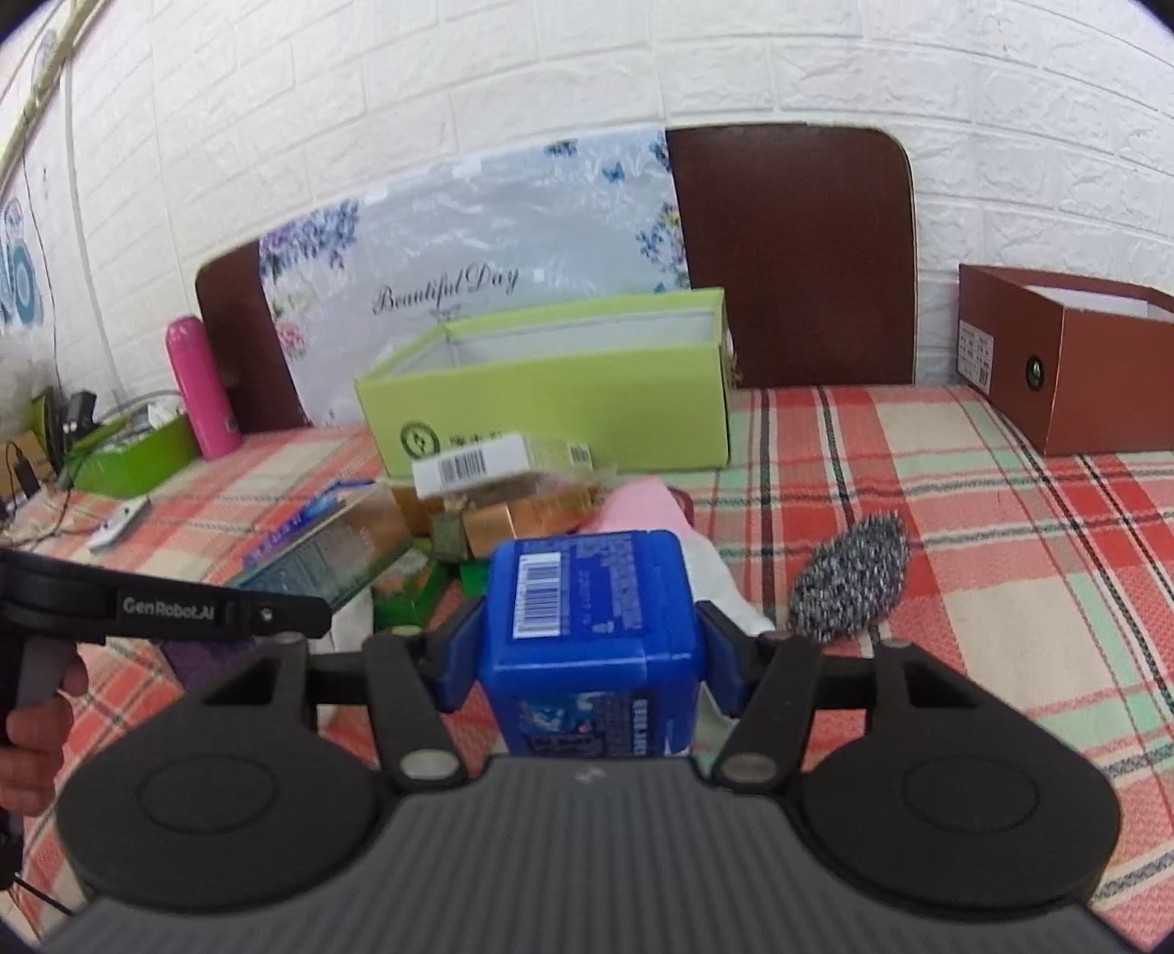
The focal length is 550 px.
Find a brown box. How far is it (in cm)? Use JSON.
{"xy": [1029, 346], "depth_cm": 29.2}
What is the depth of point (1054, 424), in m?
0.275
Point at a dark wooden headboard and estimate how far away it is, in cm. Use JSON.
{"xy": [797, 216], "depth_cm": 40.7}
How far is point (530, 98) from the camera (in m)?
0.424
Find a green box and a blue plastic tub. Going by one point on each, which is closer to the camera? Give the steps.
Green box: pixel (629, 376), depth: about 34.0 cm
Blue plastic tub: pixel (593, 660), depth: about 10.7 cm
Comparison: 10.7 < 34.0
Answer: blue plastic tub
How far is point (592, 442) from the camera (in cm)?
37.3
